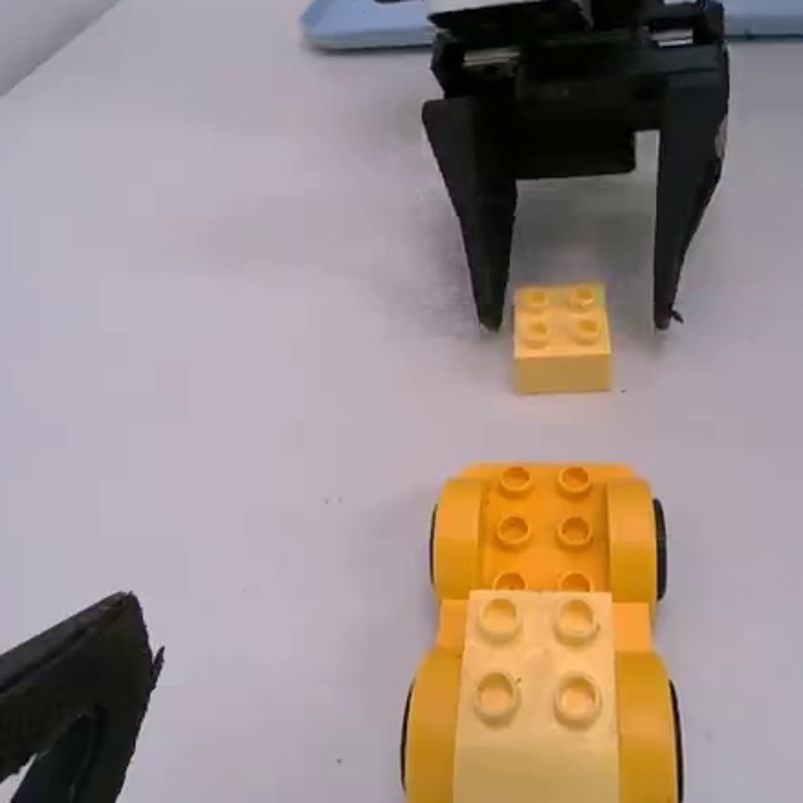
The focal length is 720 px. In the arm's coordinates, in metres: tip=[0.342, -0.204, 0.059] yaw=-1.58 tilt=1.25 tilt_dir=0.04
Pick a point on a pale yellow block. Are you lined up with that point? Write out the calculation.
Pale yellow block: pixel (534, 693)
Going straight down, the gripper lands at: (546, 769)
Error right in the image ≈ -0.002 m
Error up in the image ≈ 0.014 m
Image right, in the arm's axes = (cos(yaw), sin(yaw)) = (cos(-1.58), sin(-1.58)) = (-0.009, -1.000)
Image up, in the arm's axes = (-sin(yaw), cos(yaw)) = (1.000, -0.009)
Move = error right × image right + error up × image up = -0.002 × (-0.009, -1.000) + 0.014 × (1.000, -0.009) = (0.014, 0.002) m
Goal = tip + move = (0.342, -0.204) + (0.014, 0.002) = (0.356, -0.202) m
Distance to move = √(0.014² + 0.002²) = 0.014 m
Lined up (within 0.02 m)? 0.014 < 0.02, so yes
